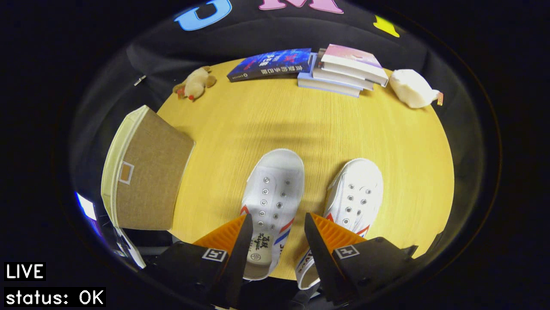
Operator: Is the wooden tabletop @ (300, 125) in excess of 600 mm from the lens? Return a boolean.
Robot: false
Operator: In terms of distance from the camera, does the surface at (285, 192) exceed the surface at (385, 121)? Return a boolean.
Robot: false
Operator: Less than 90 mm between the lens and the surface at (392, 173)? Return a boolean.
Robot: false
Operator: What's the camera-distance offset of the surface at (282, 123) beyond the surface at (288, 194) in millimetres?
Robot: 101
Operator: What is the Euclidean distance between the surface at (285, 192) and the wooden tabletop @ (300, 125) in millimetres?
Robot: 164
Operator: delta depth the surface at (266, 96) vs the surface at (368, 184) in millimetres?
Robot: 170
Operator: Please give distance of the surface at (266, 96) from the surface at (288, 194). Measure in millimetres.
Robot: 289
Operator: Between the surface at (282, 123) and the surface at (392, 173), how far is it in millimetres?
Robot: 253
